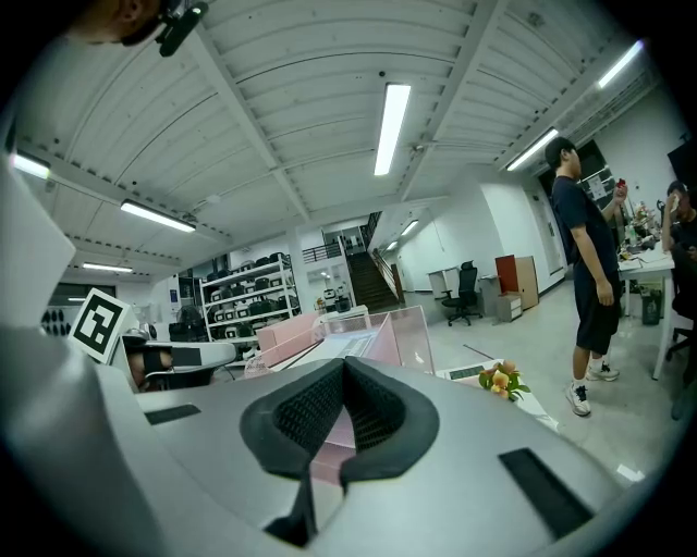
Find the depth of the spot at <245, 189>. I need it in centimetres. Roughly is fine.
Roughly 204 cm
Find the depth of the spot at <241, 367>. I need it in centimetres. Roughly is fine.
Roughly 266 cm
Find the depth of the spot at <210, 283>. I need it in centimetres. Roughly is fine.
Roughly 276 cm
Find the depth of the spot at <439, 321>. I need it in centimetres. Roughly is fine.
Roughly 296 cm
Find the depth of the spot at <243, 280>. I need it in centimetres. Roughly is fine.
Roughly 307 cm
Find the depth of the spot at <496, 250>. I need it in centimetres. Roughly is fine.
Roughly 231 cm
